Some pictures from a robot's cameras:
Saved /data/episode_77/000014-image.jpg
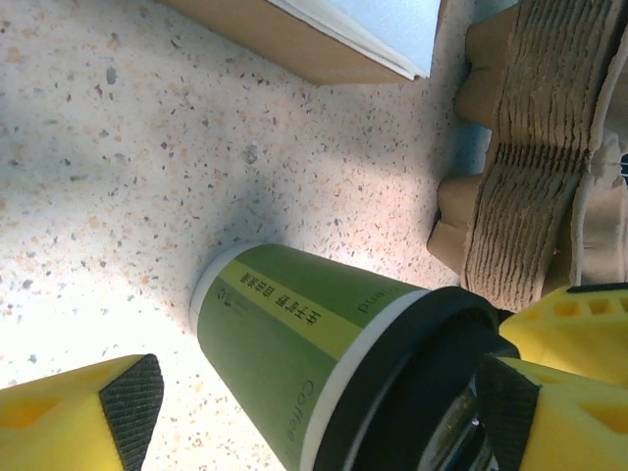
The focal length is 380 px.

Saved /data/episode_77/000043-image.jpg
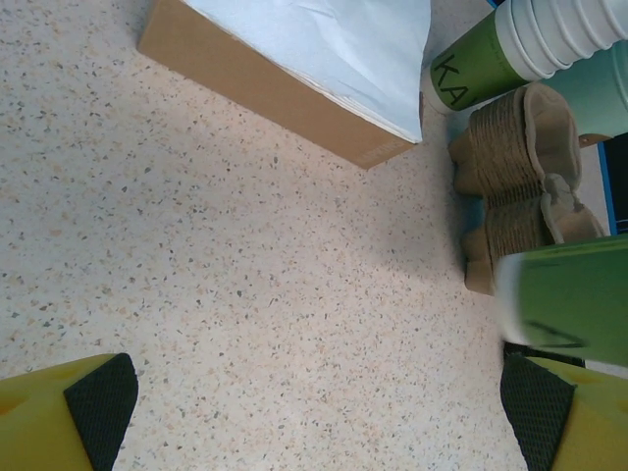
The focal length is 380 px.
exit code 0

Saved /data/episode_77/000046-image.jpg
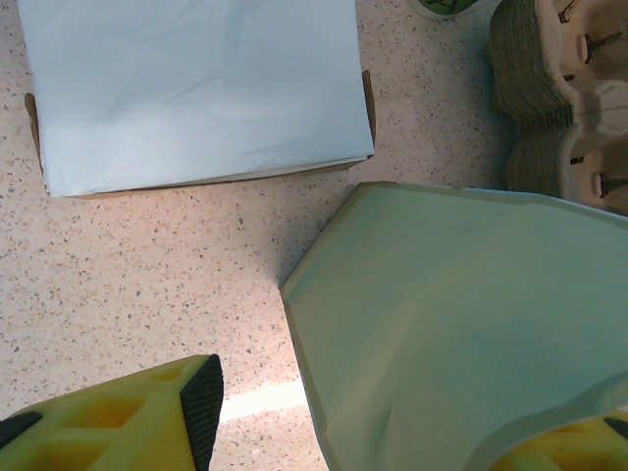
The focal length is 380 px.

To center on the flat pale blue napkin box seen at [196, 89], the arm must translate left.
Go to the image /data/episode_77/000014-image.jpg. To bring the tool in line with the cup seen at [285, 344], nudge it left.
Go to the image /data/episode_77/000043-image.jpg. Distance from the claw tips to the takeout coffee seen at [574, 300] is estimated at 6.9 inches.
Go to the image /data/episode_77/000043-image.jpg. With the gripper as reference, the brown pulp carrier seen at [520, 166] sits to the right.
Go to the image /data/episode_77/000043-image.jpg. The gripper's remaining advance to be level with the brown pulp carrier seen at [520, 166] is 10.9 inches.
